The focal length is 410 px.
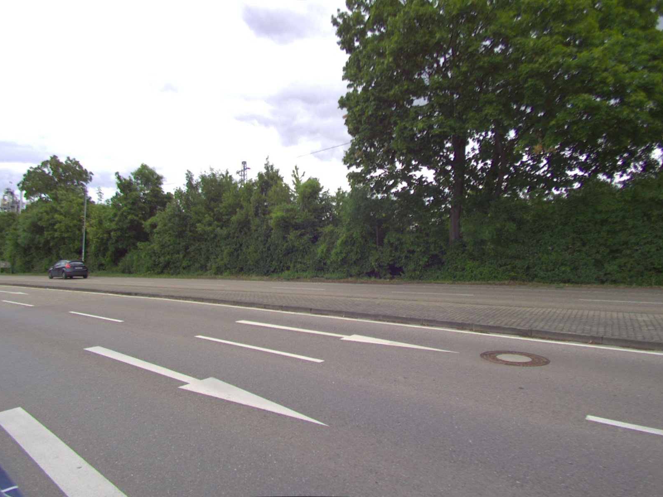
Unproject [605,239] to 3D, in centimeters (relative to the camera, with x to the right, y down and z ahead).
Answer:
(1035, -34, 1643)

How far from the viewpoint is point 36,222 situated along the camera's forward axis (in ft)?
134

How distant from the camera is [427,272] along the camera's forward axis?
20.7 meters

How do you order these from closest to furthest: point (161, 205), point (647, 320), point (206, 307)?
point (647, 320), point (206, 307), point (161, 205)

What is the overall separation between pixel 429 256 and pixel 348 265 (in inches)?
177

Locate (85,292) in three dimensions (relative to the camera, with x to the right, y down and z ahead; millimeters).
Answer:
(-10849, 1899, 17547)

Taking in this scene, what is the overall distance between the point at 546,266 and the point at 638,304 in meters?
6.76

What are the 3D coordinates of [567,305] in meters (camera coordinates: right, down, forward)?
(6.06, 1.42, 11.11)

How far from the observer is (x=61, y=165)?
149 ft

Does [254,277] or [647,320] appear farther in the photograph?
[254,277]

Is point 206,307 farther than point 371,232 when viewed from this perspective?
No

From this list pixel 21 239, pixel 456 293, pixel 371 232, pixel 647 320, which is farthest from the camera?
pixel 21 239

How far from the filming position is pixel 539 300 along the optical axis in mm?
12141

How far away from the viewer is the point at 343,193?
26.1 metres

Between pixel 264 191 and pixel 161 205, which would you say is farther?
pixel 161 205

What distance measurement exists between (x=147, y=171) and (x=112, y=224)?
5.51m

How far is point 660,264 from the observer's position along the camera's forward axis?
51.2ft

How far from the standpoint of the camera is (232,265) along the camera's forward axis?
2668cm

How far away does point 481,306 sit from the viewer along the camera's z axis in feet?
33.5

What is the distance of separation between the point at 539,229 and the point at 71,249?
4020 cm

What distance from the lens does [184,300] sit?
1348 centimetres

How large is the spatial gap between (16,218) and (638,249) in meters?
55.8

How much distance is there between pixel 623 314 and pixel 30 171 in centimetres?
5585
